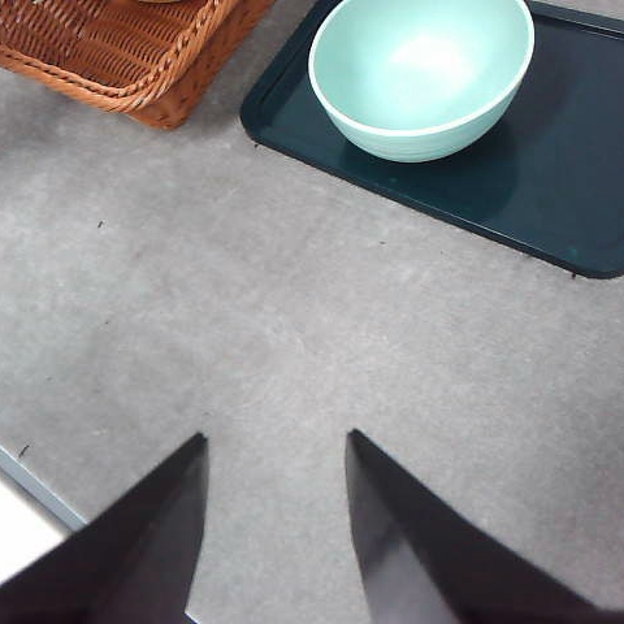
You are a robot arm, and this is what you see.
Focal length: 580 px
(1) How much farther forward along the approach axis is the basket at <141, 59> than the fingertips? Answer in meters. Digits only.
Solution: 0.390
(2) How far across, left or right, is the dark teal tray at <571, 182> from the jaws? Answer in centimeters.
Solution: 16.4 to the right
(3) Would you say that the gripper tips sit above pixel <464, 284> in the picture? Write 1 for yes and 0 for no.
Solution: 0
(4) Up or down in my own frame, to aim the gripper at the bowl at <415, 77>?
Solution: up
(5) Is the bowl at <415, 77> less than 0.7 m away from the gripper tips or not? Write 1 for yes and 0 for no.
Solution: 1
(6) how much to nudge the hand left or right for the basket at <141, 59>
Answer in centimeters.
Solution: 10.3 to the left
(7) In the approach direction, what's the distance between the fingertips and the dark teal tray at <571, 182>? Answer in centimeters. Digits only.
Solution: 22.6
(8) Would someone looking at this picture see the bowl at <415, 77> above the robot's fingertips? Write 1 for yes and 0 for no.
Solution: 1
